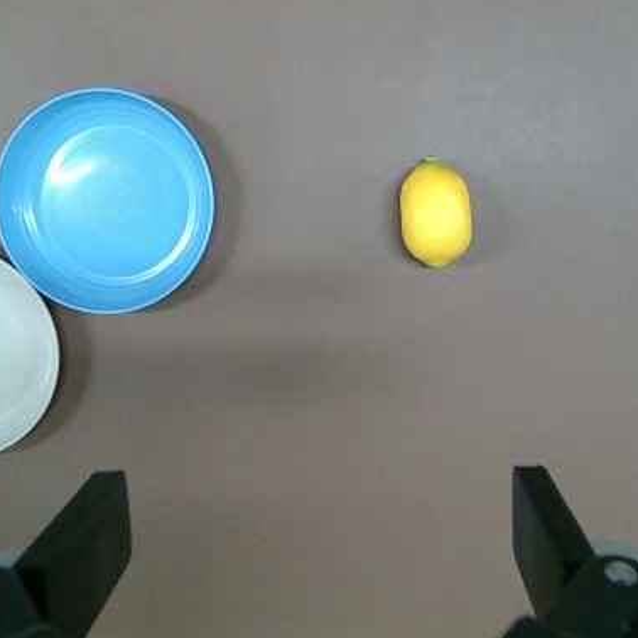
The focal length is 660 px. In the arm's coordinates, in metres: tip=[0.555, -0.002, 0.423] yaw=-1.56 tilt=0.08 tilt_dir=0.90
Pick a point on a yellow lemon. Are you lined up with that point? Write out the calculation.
Yellow lemon: pixel (437, 213)
Where the gripper would land: (378, 275)
Offset right in the picture ≈ 0.050 m
Offset up in the picture ≈ 0.055 m
Picture right, in the arm's axes = (cos(yaw), sin(yaw)) = (cos(-1.56), sin(-1.56)) = (0.011, -1.000)
Picture up, in the arm's axes = (-sin(yaw), cos(yaw)) = (1.000, 0.011)
Move = offset right × picture right + offset up × picture up = 0.050 × (0.011, -1.000) + 0.055 × (1.000, 0.011) = (0.056, -0.049) m
Goal = tip + move = (0.555, -0.002) + (0.056, -0.049) = (0.611, -0.051) m
Length of the move = √(0.056² + (-0.049)²) = 0.074 m
Lined up (within 0.02 m)? 0.074 ≥ 0.02, so no
